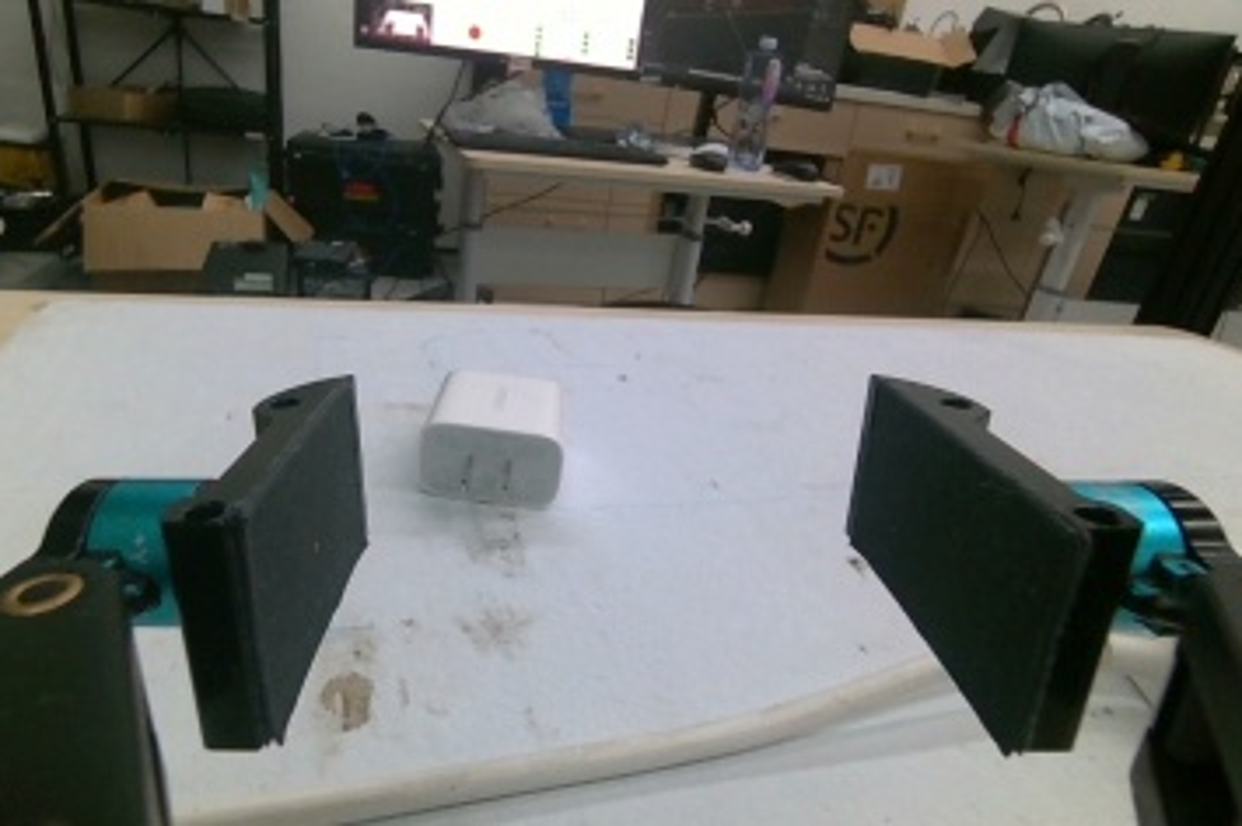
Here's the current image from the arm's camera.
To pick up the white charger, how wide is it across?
4.4cm
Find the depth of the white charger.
24.5cm
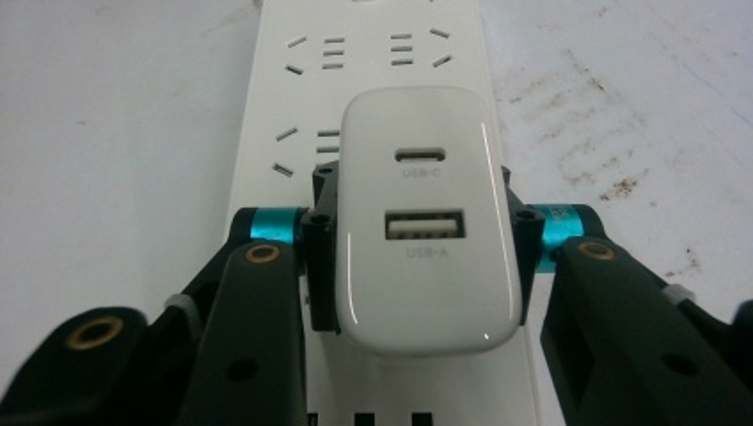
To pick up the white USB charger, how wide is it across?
3.5cm
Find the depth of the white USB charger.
7.9cm
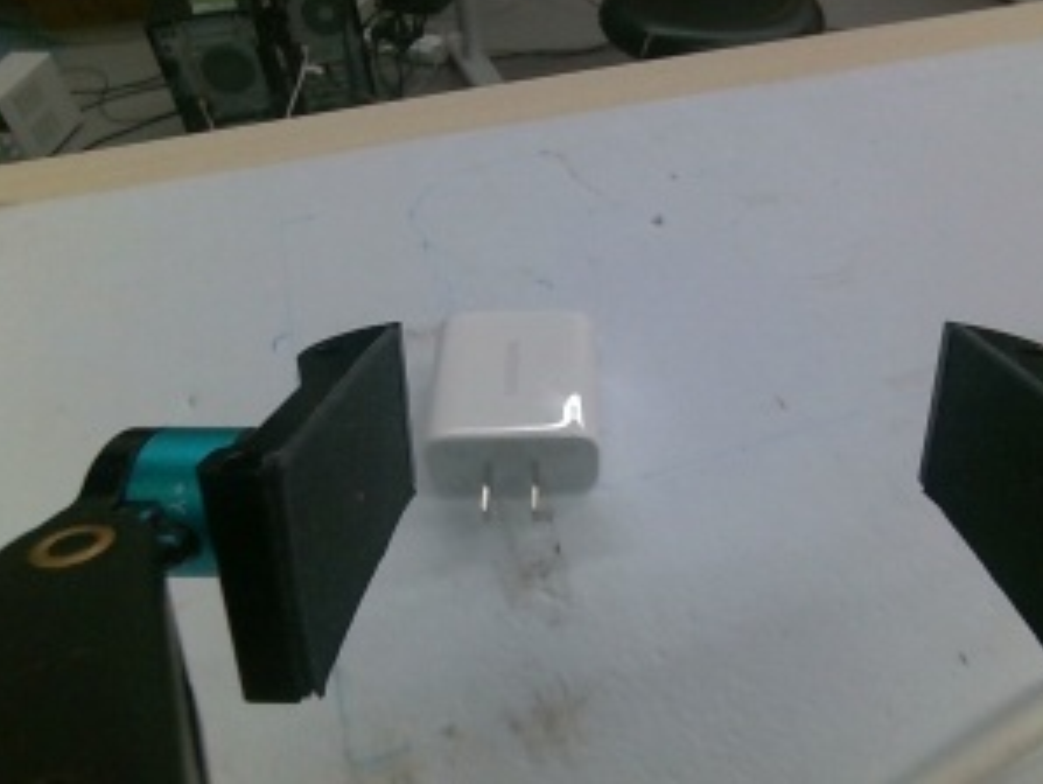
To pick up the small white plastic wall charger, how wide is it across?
4.2cm
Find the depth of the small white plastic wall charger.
20.4cm
